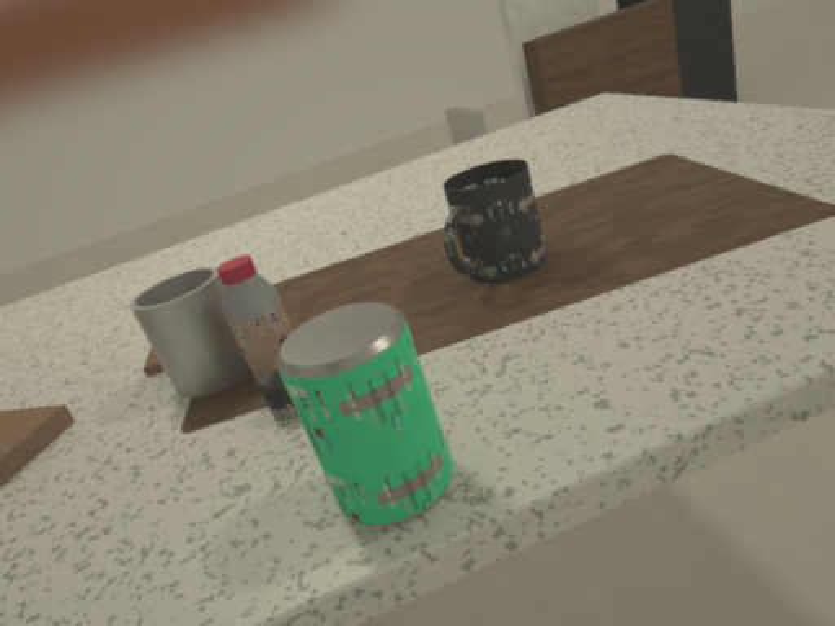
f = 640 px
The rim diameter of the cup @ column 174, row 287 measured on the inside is 2.8 inches.
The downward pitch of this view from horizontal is 25 degrees.
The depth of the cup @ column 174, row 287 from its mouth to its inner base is 3.5 inches.
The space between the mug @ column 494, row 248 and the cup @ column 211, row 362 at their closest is 7.9 inches.
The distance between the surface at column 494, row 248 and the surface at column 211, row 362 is 10.9 inches.
